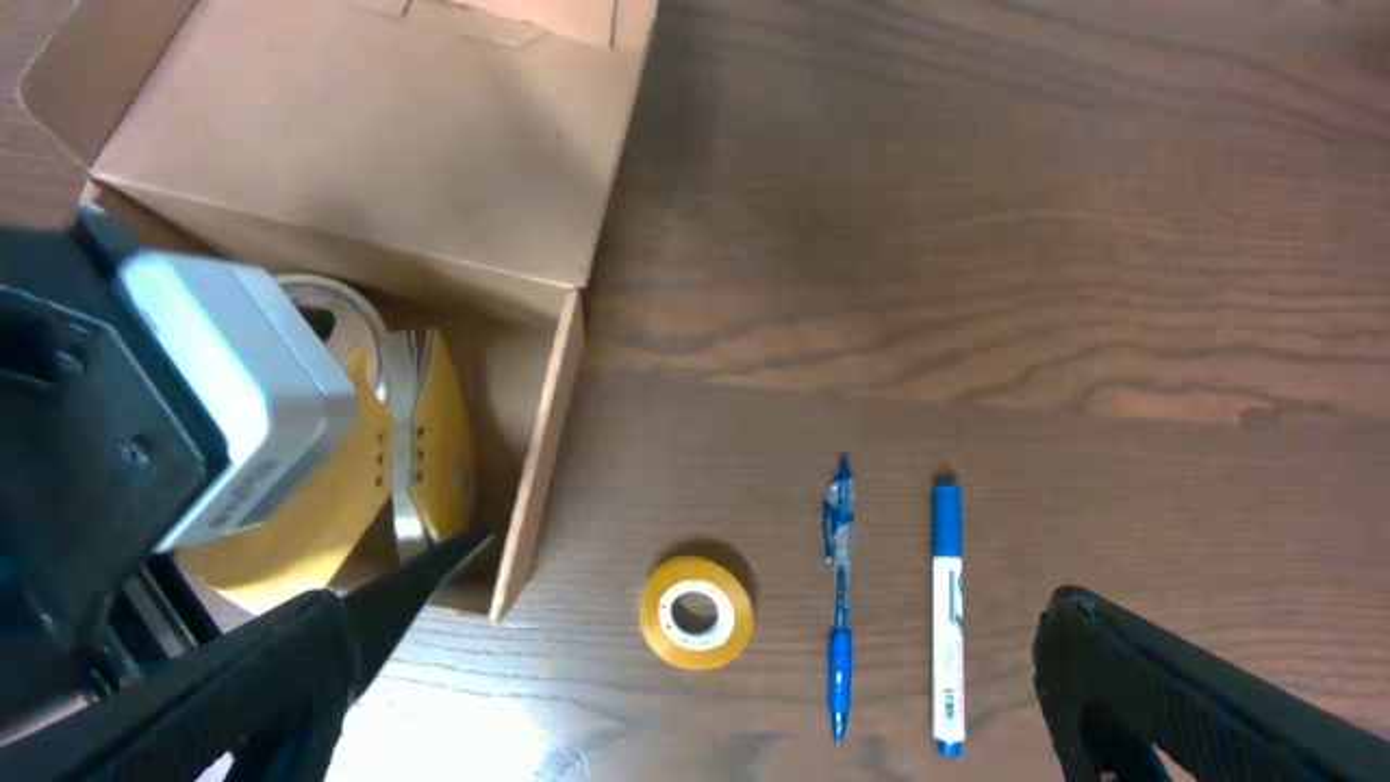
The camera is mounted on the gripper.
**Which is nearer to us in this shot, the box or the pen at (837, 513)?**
box

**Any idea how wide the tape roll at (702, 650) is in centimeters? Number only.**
6

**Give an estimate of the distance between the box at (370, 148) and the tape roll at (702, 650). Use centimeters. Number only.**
27

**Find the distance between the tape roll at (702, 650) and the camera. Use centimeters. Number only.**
35

